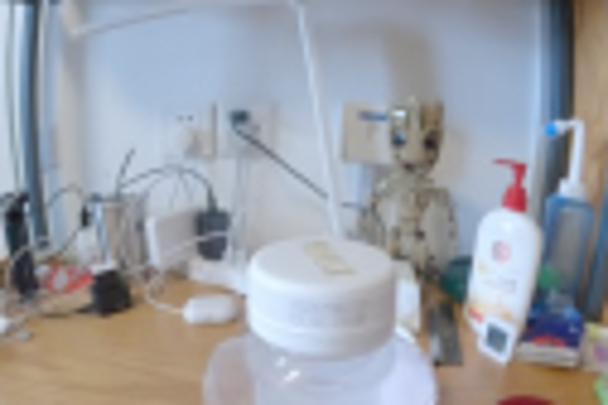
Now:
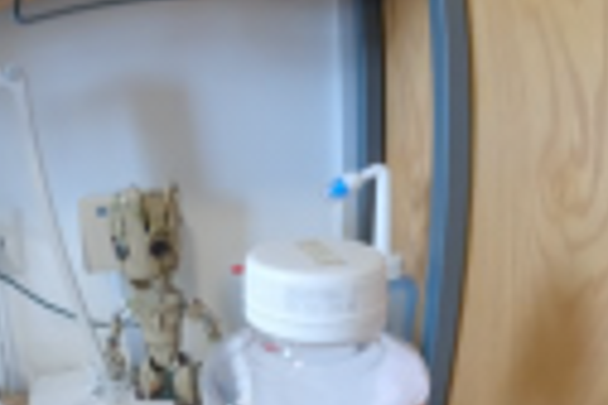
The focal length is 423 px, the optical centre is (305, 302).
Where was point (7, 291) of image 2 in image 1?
[252, 169]
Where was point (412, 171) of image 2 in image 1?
[592, 131]
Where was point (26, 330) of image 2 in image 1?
[263, 204]
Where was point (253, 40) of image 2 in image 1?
[479, 12]
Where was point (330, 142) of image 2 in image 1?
[531, 100]
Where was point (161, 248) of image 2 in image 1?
[430, 144]
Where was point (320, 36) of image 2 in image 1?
[527, 19]
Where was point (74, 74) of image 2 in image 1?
[336, 8]
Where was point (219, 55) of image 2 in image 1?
[454, 18]
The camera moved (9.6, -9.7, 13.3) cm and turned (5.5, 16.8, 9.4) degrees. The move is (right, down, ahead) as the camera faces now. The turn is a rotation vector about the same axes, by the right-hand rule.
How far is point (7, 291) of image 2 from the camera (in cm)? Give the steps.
In image 1: (252, 169)
Lens distortion: too large to triangulate
Estimated depth ≈ 42.8 cm
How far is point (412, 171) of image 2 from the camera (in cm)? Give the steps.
In image 1: (592, 131)
Lens distortion: too large to triangulate
Estimated depth ≈ 41.5 cm
